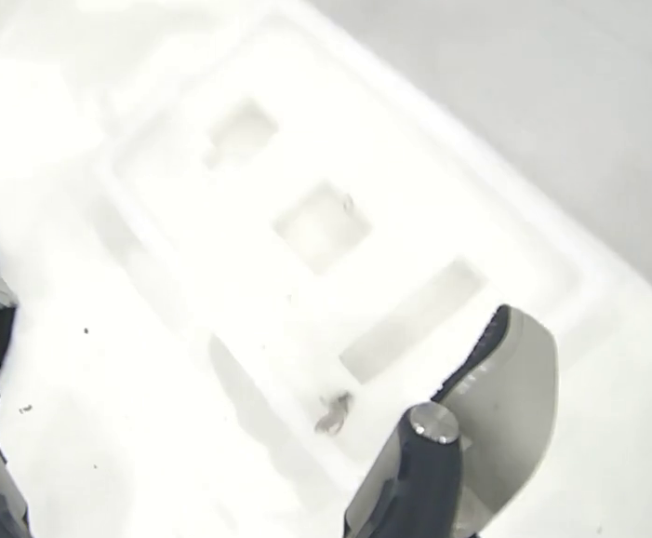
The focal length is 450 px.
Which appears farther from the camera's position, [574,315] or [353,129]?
[353,129]

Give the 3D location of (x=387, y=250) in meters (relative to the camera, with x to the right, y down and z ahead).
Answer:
(0.037, -0.011, 0.303)

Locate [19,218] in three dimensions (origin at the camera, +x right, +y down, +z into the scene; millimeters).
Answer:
(-269, -47, 343)

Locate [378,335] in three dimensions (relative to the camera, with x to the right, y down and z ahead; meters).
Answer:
(0.031, 0.042, 0.293)

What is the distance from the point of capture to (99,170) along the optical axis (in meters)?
0.307

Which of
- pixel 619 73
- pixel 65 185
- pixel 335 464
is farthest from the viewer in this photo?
pixel 619 73

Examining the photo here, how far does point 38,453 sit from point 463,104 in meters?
0.992

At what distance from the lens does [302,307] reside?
295 mm

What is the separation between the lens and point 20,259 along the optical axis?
1.103 feet

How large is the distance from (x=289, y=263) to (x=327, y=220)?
3.9cm

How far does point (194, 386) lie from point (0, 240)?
0.224 metres

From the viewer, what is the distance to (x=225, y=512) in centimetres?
29.9

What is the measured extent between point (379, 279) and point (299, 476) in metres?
0.146

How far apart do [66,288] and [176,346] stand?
4.35 inches

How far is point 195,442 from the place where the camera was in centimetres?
30.9

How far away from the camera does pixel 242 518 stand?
0.979 feet

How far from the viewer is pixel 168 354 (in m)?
0.321

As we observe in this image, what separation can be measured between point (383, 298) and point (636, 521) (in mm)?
207

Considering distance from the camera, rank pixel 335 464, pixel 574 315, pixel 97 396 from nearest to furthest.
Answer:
1. pixel 335 464
2. pixel 574 315
3. pixel 97 396

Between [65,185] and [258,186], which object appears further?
[65,185]

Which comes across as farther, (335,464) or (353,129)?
(353,129)

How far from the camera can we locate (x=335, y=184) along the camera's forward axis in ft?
1.023

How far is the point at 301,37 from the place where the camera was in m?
0.324
